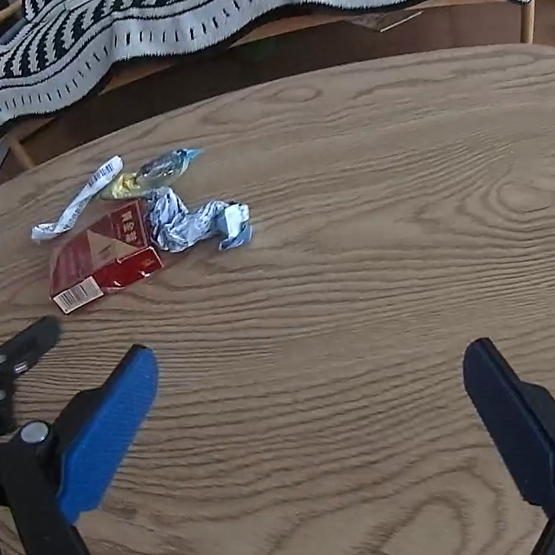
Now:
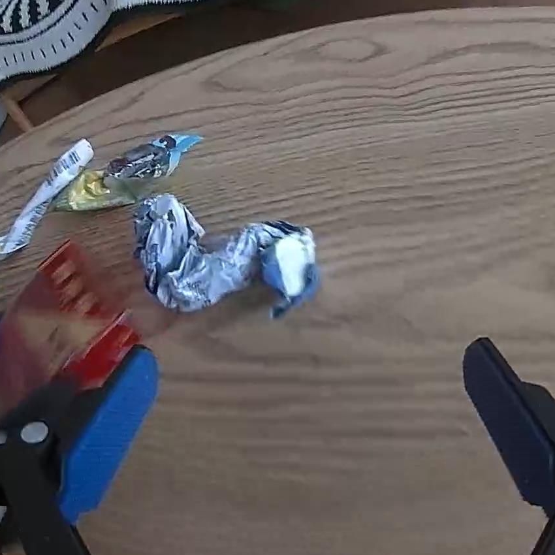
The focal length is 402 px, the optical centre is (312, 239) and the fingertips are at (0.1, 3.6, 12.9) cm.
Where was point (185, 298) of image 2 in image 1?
[173, 240]
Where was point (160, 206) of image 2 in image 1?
[163, 191]
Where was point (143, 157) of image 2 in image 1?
[164, 163]
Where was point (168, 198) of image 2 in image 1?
[167, 188]
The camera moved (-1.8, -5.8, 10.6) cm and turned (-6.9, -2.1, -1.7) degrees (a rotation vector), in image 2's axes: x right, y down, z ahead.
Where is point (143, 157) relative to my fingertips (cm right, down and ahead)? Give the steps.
Match in image 1: (164, 163)
Lens distortion: significant, but it mostly cancels in the depth
Corrected for the turn = (164, 163) rotated by (6.9, 2.1, 1.7) degrees = (179, 108)
Shift in y = 108 - 157 = -49 px
Pixels from centre = 108 - 239 = -131 px
Depth = (focal length * move down - pixels from centre * move ahead) / shift = (402 * (-5.8) - (-131) * 10.6) / (-49) = (-2331.6 - (-1388.6)) / (-49) = -943 / (-49) = 19.2 cm
Right of the camera ≈ -8.7 cm
Down from the camera ≈ -4.2 cm
Offset = (right, down, depth) - fingertips = (-8.7, -4.2, 19.2) - (0.1, 3.6, 12.9) = (-8.8, -7.8, 6.3) cm
Between the fingers? no
